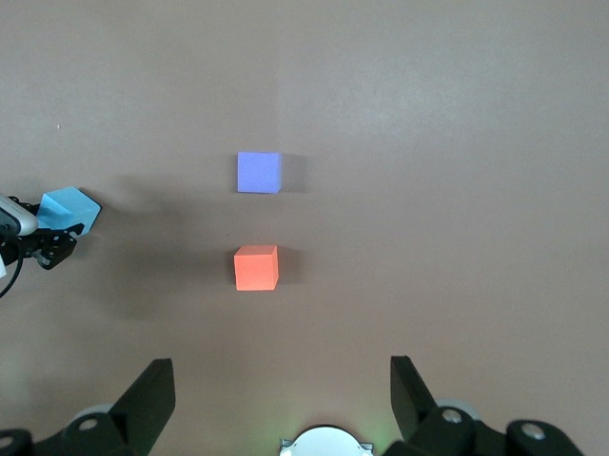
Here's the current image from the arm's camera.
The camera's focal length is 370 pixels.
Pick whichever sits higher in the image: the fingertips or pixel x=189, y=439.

The fingertips are higher in the image.

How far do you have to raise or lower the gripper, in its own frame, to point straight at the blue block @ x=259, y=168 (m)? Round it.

You'd move 0.11 metres up.

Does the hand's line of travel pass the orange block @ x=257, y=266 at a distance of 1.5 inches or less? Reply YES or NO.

NO

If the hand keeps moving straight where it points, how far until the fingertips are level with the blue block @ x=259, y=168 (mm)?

It's 406 millimetres.

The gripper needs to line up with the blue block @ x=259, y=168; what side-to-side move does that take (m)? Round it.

Roughly 0.06 metres left.

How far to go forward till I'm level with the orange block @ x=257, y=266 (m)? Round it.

0.43 metres from the fingertips.

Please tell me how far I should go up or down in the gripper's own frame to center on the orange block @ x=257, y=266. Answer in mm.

It's 49 millimetres down.

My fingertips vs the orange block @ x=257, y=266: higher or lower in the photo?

The fingertips are lower in the photo.

